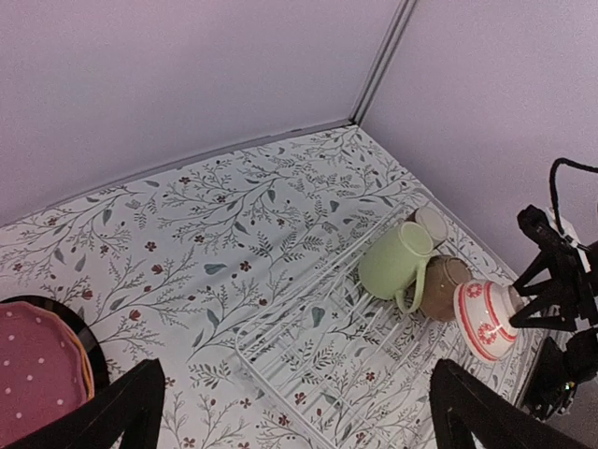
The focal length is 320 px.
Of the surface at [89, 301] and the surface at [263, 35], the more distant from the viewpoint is the surface at [263, 35].
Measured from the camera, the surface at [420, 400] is 38.3 centimeters away.
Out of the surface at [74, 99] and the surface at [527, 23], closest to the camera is the surface at [74, 99].
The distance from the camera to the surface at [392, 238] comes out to 40.3 centimeters.
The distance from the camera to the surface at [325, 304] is 44.9 centimeters.
